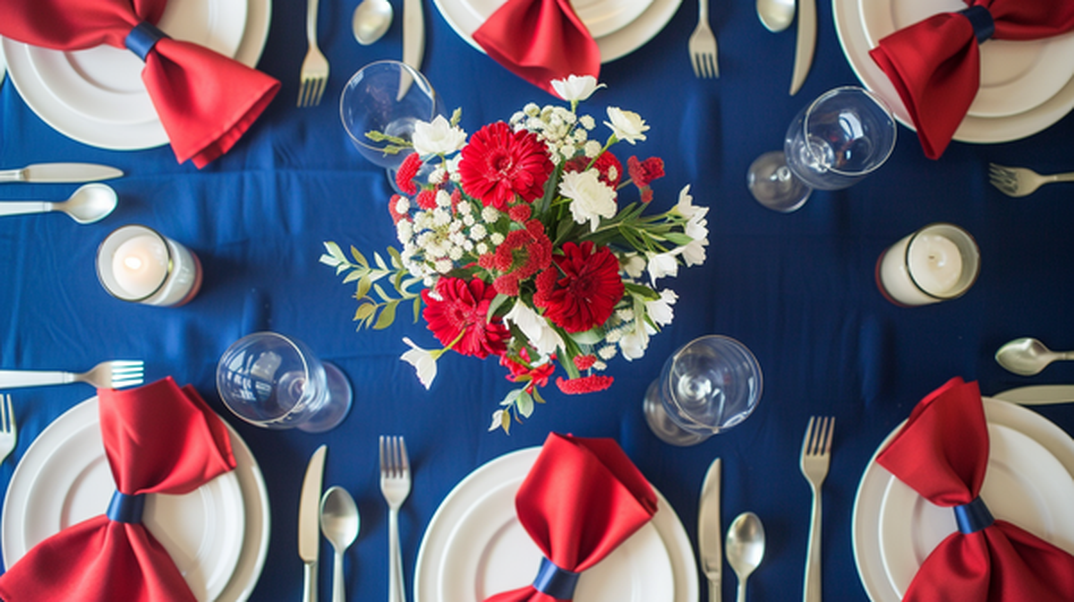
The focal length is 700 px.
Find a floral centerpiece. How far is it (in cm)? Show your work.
Position in the image: (528, 248)
Edge pixels: (324, 262), (704, 223)
Size in pixels = √((704 - 324)² + (262 - 223)²) = 382 px
Actual size ≈ 26.7 cm
Depth = focal length × actual size / size in pixels = 700 × 26.7 / 382 = 48.9 cm
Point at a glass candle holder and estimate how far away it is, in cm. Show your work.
Position in the image: (147, 267)
Edge pixels: (97, 251), (199, 283)
Size in pixels = √((199 - 97)² + (283 - 251)²) = 107 px
Actual size ≈ 10.4 cm
Depth = focal length × actual size / size in pixels = 700 × 10.4 / 107 = 68.0 cm
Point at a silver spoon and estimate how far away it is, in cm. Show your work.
Position in the image: (1028, 357)
Edge pixels: (996, 357), (1073, 355)
Size in pixels = √((1073 - 996)² + (357 - 355)²) = 77 px
Actual size ≈ 7.9 cm
Depth = focal length × actual size / size in pixels = 700 × 7.9 / 77 = 71.8 cm
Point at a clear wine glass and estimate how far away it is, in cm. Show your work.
Position in the image: (826, 149)
Edge pixels: (754, 197), (886, 106)
Size in pixels = √((886 - 754)² + (197 - 106)²) = 160 px
Actual size ≈ 16.2 cm
Depth = focal length × actual size / size in pixels = 700 × 16.2 / 160 = 70.9 cm
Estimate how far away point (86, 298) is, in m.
0.726
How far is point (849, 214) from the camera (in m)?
0.728
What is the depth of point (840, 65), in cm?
73.3
